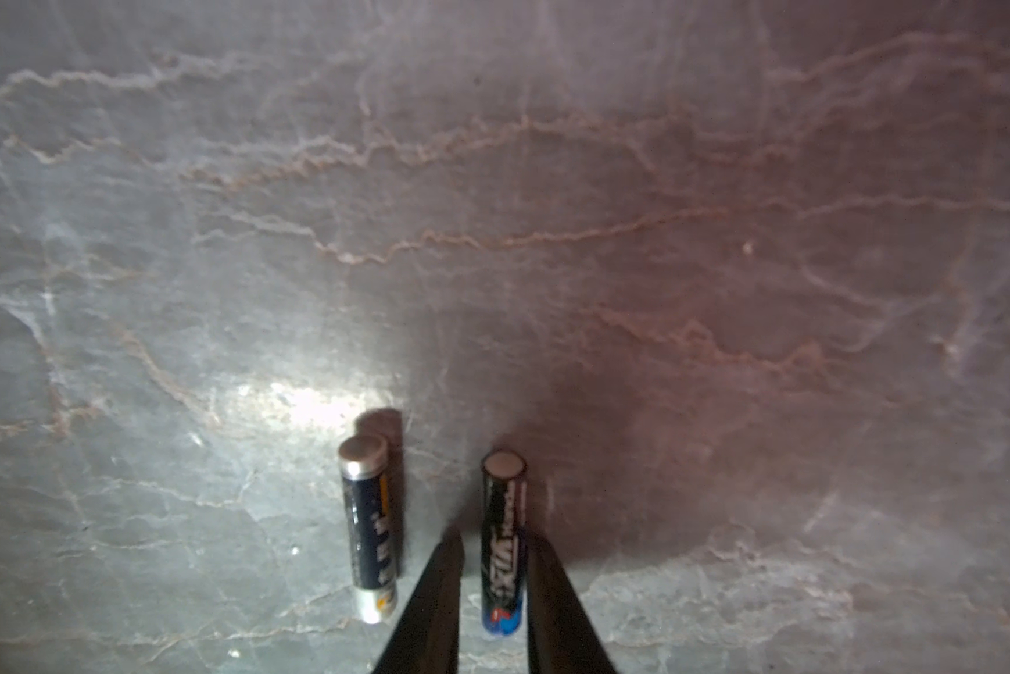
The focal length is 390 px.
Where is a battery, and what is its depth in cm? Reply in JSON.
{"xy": [364, 452], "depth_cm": 7.9}
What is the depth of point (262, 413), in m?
0.08
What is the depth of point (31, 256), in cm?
7.3
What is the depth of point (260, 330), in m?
0.08
